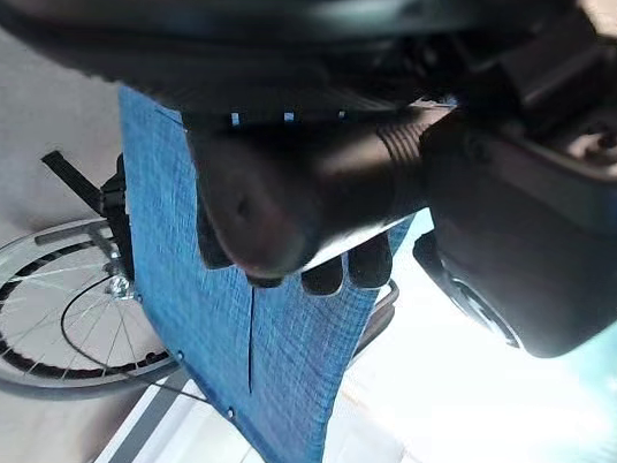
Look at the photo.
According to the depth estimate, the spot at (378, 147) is 75 millimetres from the camera.
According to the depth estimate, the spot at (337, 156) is 71 millimetres from the camera.
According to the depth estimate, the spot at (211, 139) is 79 millimetres from the camera.
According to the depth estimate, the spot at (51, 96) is 672 millimetres from the camera.
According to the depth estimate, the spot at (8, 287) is 674 millimetres from the camera.
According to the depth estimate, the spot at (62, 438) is 1052 millimetres from the camera.
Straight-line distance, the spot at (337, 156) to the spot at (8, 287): 857 millimetres.
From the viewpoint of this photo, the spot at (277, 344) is 284 millimetres away.
